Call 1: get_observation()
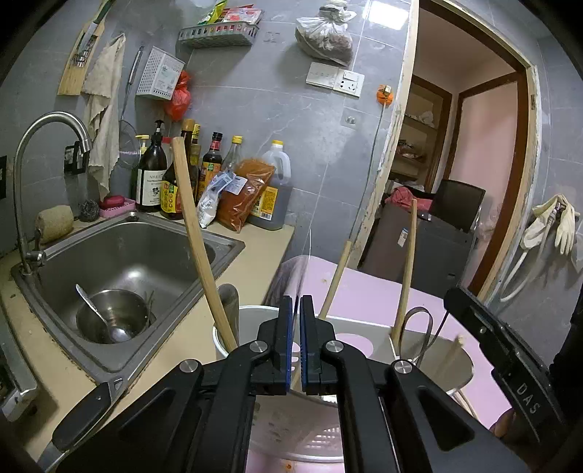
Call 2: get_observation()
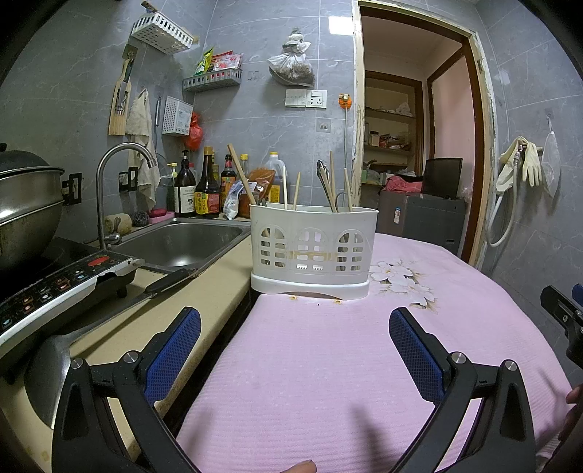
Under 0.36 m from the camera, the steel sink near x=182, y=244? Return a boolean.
false

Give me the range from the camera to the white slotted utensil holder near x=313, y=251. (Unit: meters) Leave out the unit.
0.300

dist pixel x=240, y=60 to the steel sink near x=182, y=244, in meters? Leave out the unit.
0.843

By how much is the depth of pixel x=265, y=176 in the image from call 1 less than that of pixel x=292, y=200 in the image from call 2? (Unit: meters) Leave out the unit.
0.341

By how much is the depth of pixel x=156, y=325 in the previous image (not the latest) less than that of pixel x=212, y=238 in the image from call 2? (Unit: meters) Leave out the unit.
0.487

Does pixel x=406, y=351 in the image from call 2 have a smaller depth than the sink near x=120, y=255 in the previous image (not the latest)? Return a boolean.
true

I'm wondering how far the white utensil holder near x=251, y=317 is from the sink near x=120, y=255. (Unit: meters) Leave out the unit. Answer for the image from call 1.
0.504

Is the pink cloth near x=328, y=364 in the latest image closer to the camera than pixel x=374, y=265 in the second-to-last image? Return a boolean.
true

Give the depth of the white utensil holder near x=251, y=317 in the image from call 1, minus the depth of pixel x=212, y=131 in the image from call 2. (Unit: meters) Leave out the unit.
-0.727

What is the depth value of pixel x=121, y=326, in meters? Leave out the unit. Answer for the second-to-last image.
0.340

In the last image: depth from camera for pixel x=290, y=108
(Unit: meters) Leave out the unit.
0.800

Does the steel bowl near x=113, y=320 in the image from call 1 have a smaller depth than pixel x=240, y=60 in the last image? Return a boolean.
true

